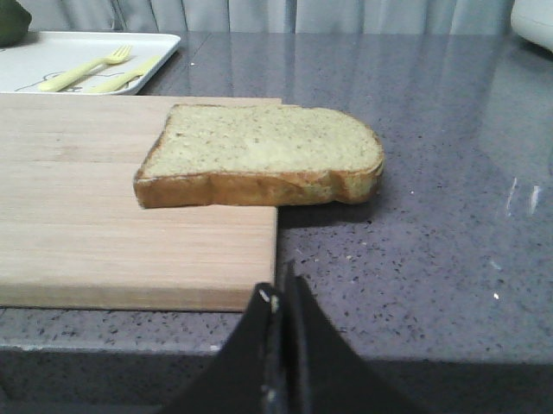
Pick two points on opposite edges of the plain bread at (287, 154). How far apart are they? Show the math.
Real size ≈ 14.0 cm
Opposite edges: (147, 156), (383, 153)
Apparent size = √((383 − 147)² + (156 − 153)²) = 236 px
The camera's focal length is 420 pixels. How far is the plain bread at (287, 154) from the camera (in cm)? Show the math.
Depth = focal length × real size / apparent size = 420 × 14.0 / 236 = 24.9 cm
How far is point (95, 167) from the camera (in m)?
0.27
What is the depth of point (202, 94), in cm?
44.3
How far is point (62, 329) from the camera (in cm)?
18.2
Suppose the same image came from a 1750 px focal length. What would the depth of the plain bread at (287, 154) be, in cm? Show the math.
Depth = focal length × real size / apparent size = 1750 × 14.0 / 236 = 103.8 cm
